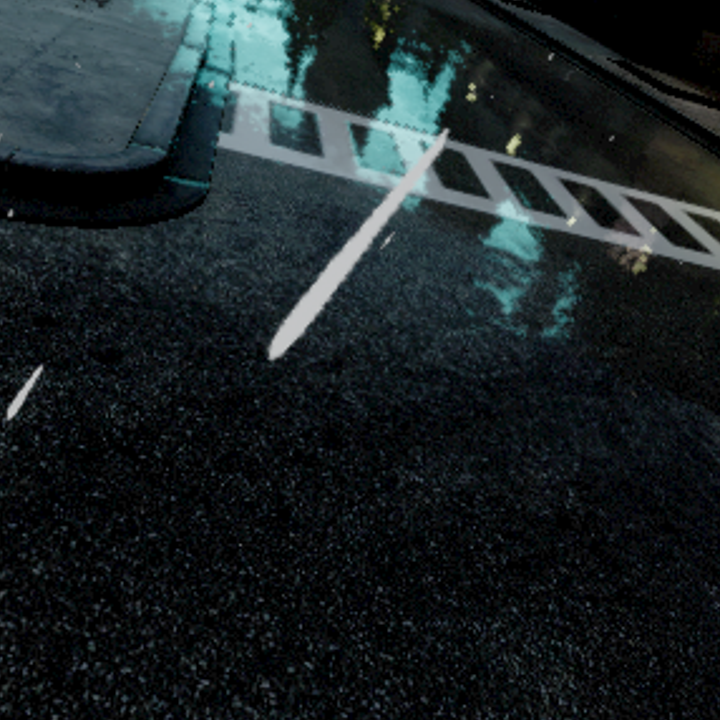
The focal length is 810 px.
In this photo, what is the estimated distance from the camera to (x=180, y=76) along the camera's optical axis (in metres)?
9.31

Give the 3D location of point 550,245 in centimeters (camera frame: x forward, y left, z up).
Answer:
(881, -211, 128)

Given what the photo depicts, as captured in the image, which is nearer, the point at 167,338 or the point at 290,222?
the point at 167,338

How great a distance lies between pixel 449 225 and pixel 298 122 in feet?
9.57

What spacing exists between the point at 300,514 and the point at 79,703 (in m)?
1.41

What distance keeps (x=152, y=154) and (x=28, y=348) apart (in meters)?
2.86

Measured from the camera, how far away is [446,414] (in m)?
5.27

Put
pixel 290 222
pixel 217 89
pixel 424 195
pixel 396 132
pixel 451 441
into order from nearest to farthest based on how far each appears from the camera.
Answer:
1. pixel 451 441
2. pixel 290 222
3. pixel 424 195
4. pixel 217 89
5. pixel 396 132

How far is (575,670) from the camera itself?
3705mm

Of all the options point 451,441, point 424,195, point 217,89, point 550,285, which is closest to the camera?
point 451,441

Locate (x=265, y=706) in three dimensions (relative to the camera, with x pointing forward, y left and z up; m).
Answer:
(3.14, 0.36, -1.32)

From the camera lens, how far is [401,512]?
14.2ft

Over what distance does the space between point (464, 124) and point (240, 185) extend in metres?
6.10

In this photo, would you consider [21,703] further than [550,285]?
No

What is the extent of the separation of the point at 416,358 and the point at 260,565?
2420 mm

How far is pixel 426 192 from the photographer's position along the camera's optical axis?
361 inches

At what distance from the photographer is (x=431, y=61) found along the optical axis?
17055 mm

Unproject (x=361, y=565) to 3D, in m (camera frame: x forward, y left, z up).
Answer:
(3.91, -0.01, -0.98)

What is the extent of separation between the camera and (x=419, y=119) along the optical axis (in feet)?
39.8

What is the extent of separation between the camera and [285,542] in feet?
12.8

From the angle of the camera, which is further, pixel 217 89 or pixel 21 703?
pixel 217 89

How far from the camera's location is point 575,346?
22.1 feet

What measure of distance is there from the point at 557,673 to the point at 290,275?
3.71 metres
